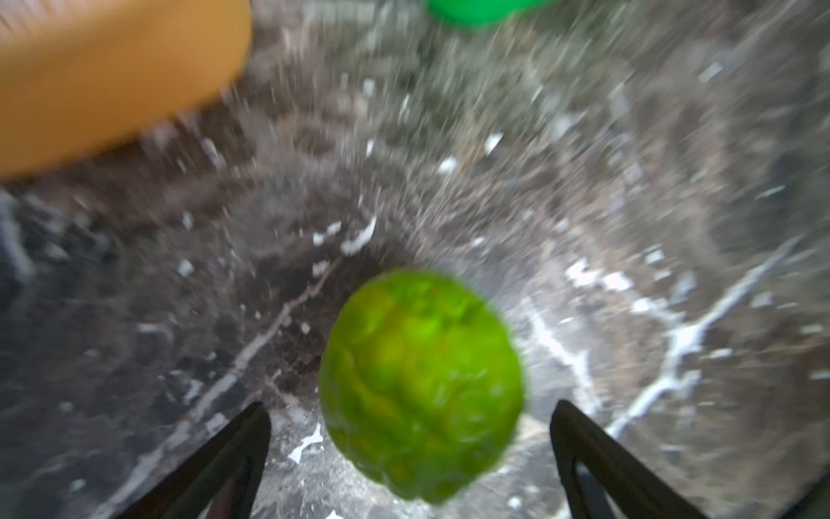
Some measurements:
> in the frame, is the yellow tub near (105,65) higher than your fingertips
Yes.
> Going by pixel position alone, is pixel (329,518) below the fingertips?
Yes.
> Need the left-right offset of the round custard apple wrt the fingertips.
0.004 m right to line up with the round custard apple.
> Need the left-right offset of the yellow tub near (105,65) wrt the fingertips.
0.091 m left to line up with the yellow tub.
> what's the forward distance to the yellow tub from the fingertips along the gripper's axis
About 0.040 m along the axis.
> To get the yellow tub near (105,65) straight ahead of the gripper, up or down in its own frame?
In the gripper frame, the vertical direction toward the yellow tub near (105,65) is up.
